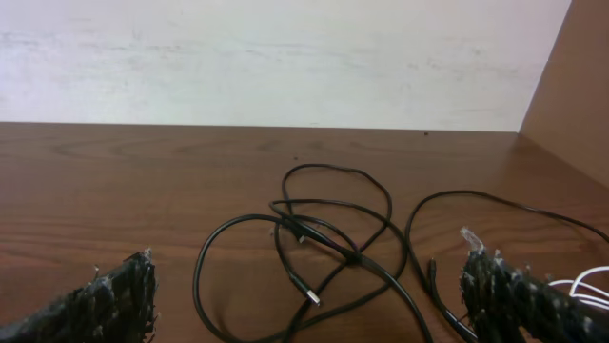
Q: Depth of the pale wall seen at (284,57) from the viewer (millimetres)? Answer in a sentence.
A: The estimated depth of the pale wall seen at (284,57) from the camera is 544 millimeters.
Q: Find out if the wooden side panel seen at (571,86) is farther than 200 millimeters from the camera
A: Yes
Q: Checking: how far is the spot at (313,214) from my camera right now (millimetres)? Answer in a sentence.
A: From the look of it, the spot at (313,214) is 382 millimeters from the camera.
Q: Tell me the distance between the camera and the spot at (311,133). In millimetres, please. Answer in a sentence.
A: Relative to the camera, the spot at (311,133) sits at a depth of 588 millimeters.
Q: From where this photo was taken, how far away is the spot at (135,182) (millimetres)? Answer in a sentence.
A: Relative to the camera, the spot at (135,182) sits at a depth of 418 millimeters.
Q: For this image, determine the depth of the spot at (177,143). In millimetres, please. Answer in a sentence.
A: Relative to the camera, the spot at (177,143) sits at a depth of 524 millimeters.
